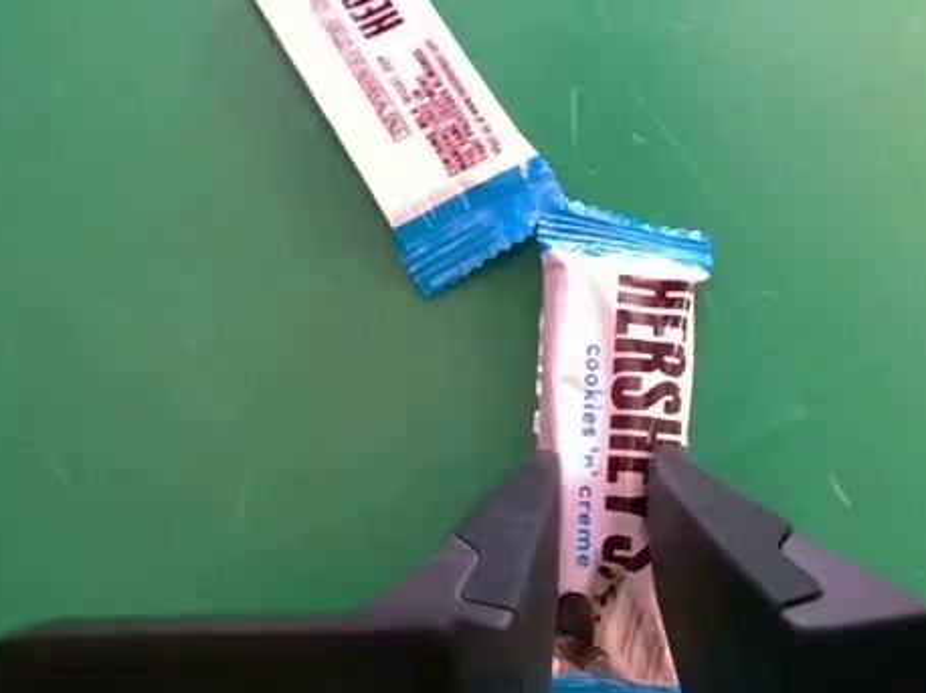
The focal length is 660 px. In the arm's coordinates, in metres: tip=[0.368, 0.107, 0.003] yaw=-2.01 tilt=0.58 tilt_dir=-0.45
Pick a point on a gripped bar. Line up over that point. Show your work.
Gripped bar: pixel (617, 384)
Where the gripper would land: (611, 476)
Error right in the image ≈ 0.001 m
Error up in the image ≈ 0.016 m
Image right, in the arm's axes = (cos(yaw), sin(yaw)) = (cos(-2.01), sin(-2.01)) = (-0.425, -0.905)
Image up, in the arm's axes = (-sin(yaw), cos(yaw)) = (0.905, -0.425)
Move = error right × image right + error up × image up = 0.001 × (-0.425, -0.905) + 0.016 × (0.905, -0.425) = (0.014, -0.008) m
New position = tip + move = (0.368, 0.107) + (0.014, -0.008) = (0.382, 0.099) m
Length of the move = √(0.014² + (-0.008)²) = 0.016 m
Lined up before moving (within 0.02 m)? 0.016 < 0.02, so yes
